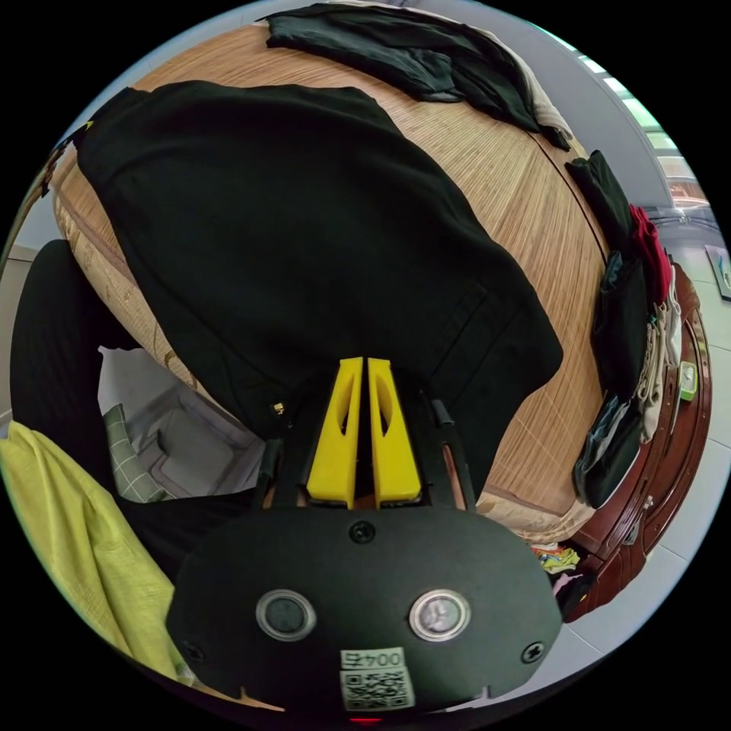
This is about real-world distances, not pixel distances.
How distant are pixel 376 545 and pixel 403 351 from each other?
6.11 inches

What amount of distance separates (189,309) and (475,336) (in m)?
0.268

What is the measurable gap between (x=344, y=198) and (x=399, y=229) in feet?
0.186

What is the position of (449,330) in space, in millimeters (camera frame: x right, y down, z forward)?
(77, -36, 188)

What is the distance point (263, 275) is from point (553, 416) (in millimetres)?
478

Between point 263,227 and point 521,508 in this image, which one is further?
point 521,508

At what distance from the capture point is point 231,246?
0.141 metres

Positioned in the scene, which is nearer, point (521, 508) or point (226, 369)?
point (226, 369)

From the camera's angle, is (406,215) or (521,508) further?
(521,508)

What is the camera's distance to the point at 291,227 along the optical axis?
5.78 inches

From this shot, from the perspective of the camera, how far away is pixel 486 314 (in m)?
0.193

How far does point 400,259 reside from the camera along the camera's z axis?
171 mm

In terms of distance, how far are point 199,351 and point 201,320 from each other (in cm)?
2.8

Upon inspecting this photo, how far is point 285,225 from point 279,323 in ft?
0.278

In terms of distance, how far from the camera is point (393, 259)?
0.169 metres

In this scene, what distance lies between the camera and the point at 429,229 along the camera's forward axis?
16.6 cm

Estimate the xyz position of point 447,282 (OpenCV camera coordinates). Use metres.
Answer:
(0.075, -0.081, 0.182)

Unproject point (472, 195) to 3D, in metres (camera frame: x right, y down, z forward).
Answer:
(0.135, -0.223, 0.198)

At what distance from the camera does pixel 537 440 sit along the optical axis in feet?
0.940

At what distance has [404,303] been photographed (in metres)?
0.177

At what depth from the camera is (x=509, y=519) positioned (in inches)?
12.39
